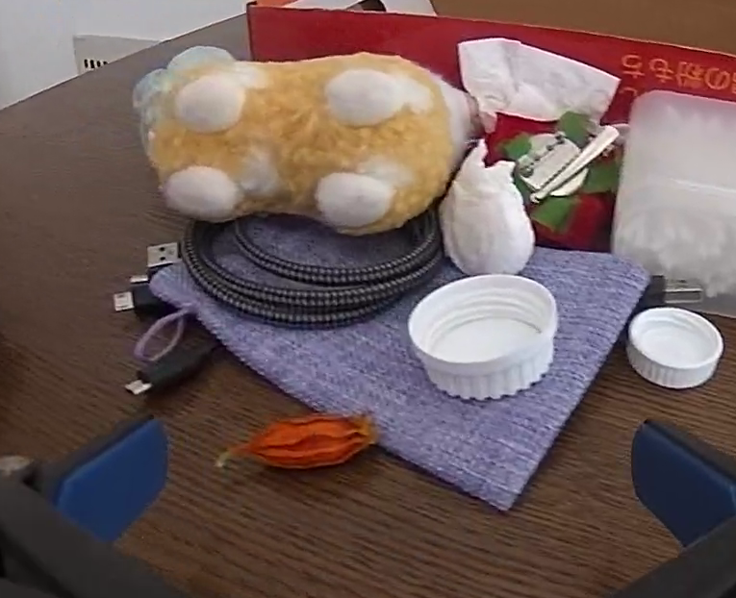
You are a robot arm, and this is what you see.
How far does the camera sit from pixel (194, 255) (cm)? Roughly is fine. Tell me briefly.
Looks like 24 cm.
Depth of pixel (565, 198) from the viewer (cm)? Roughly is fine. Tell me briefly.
25 cm.
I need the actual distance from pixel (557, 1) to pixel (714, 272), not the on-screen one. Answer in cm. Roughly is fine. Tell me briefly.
Somewhere around 33 cm.
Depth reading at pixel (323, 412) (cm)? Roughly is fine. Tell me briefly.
The camera is 20 cm from pixel (323, 412).
